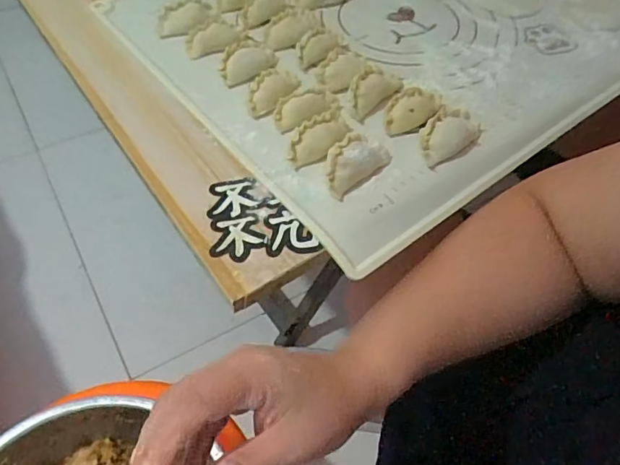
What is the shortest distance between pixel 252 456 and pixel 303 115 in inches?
10.21

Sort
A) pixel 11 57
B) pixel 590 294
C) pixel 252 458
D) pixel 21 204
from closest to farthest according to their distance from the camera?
pixel 252 458 → pixel 590 294 → pixel 21 204 → pixel 11 57

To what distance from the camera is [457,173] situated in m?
0.389

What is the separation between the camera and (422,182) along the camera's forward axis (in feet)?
1.240

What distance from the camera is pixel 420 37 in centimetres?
49.3

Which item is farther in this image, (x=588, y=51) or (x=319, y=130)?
(x=588, y=51)

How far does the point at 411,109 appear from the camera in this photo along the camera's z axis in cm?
40.2

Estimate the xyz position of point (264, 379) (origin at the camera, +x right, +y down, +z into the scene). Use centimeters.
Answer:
(-2.3, 7.3, 25.4)

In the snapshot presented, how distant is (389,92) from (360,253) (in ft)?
0.531

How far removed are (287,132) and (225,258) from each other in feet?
0.408

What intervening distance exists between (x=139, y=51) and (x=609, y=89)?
42.6 centimetres

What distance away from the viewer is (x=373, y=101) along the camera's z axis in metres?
0.419

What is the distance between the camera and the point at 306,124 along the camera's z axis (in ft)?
1.257

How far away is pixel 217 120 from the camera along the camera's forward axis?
40.9cm

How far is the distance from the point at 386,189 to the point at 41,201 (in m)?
1.024

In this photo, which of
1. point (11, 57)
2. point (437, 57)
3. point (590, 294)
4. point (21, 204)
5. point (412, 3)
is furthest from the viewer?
point (11, 57)

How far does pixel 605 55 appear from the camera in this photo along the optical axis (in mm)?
487

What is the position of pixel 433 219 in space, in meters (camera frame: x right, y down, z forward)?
(0.090, -0.009, 0.368)

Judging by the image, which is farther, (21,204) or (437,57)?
(21,204)

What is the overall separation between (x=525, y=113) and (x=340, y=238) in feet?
0.687

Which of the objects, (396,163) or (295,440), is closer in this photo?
(295,440)

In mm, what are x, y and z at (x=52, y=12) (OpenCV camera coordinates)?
(-244, -208, 481)

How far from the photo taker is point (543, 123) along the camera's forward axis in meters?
0.428
